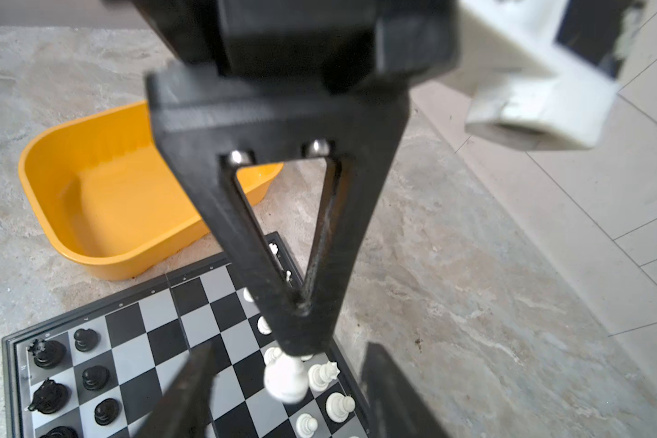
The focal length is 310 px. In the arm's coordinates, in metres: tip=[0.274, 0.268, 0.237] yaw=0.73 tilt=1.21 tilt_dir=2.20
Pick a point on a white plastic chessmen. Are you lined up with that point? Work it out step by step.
White plastic chessmen: at (277, 380)
Going straight down, the gripper lands at: (268, 379)
Offset right in the picture: about 0.004 m
Offset up in the picture: about -0.001 m
Picture right, in the arm's axes = (cos(yaw), sin(yaw)) = (cos(0.73), sin(0.73)) = (0.745, 0.667)
Picture up, in the arm's axes = (-sin(yaw), cos(yaw)) = (-0.667, 0.745)
Move = offset right * picture right + offset up * picture up = 0.004 * (0.745, 0.667) + (-0.001) * (-0.667, 0.745) = (0.004, 0.002) m
Goal = tip + move = (0.274, 0.268) + (0.004, 0.002) = (0.278, 0.270) m
Length of the move = sqrt(0.004^2 + 0.002^2) = 0.004 m
Lined up (within 0.02 m)? 0.004 < 0.02, so yes
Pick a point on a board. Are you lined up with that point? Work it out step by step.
Board: at (188, 307)
Going straight down, the gripper lands at: (268, 379)
Offset right in the picture: about -0.037 m
Offset up in the picture: about 0.089 m
Picture right, in the arm's axes = (cos(yaw), sin(yaw)) = (cos(0.73), sin(0.73)) = (0.745, 0.667)
Picture up, in the arm's axes = (-sin(yaw), cos(yaw)) = (-0.667, 0.745)
Move = offset right * picture right + offset up * picture up = -0.037 * (0.745, 0.667) + 0.089 * (-0.667, 0.745) = (-0.087, 0.042) m
Goal = tip + move = (0.274, 0.268) + (-0.087, 0.042) = (0.187, 0.310) m
Length of the move = sqrt((-0.087)^2 + 0.042^2) = 0.097 m
Lined up (within 0.02 m)? 0.097 >= 0.02, so no
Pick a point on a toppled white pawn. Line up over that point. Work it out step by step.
Toppled white pawn: at (341, 404)
Going straight down, the gripper lands at: (268, 379)
Offset right in the picture: about 0.104 m
Offset up in the picture: about 0.020 m, ignoring height (the point only appears below the landing spot because of the viewpoint)
Picture right, in the arm's axes = (cos(yaw), sin(yaw)) = (cos(0.73), sin(0.73)) = (0.745, 0.667)
Picture up, in the arm's axes = (-sin(yaw), cos(yaw)) = (-0.667, 0.745)
Move = offset right * picture right + offset up * picture up = 0.104 * (0.745, 0.667) + 0.020 * (-0.667, 0.745) = (0.064, 0.084) m
Goal = tip + move = (0.274, 0.268) + (0.064, 0.084) = (0.338, 0.352) m
Length of the move = sqrt(0.064^2 + 0.084^2) = 0.106 m
Lined up before the move (within 0.02 m)? 0.106 >= 0.02, so no
